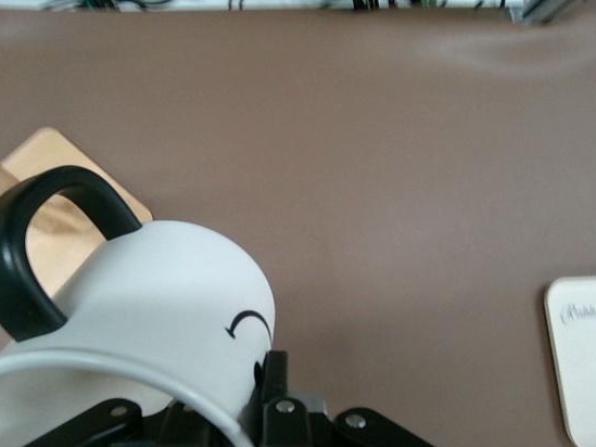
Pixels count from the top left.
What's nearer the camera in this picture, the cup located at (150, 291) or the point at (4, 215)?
point at (4, 215)
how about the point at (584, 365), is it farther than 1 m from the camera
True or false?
False
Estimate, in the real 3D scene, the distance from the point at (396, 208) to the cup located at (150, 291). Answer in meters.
0.465
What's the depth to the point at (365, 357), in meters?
0.498
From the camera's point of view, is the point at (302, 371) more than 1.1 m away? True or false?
False
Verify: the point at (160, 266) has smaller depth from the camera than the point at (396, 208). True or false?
True
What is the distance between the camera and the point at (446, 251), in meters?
0.557
